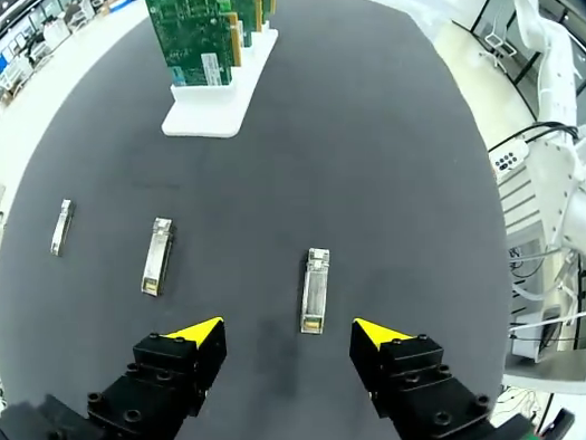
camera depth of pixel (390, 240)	17 centimeters
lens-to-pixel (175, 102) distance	20 centimeters
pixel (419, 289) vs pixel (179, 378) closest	pixel (179, 378)
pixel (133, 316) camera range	14 centimeters
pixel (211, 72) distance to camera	16 centimeters
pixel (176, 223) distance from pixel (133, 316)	8 centimeters
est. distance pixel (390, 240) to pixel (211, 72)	20 centimeters
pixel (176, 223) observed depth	17 centimeters
